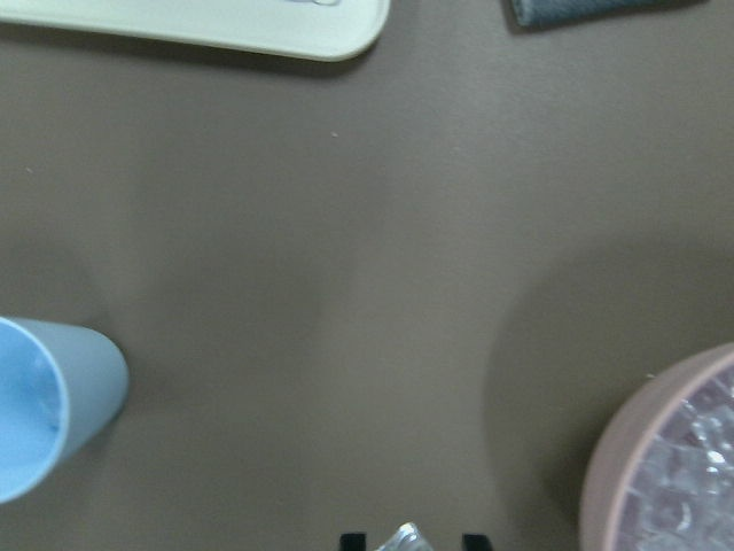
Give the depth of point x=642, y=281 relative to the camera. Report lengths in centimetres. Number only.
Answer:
30.3
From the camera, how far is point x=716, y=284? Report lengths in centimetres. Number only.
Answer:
30.4
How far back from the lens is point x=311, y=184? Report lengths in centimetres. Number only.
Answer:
30.4
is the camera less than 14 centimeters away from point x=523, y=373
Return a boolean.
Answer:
False
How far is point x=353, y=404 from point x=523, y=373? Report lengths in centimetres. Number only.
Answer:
9.8
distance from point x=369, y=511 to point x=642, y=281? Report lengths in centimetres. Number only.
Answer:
20.2
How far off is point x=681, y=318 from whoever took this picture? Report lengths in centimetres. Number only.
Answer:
30.2
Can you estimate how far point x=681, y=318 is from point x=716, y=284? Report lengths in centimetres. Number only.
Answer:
2.9
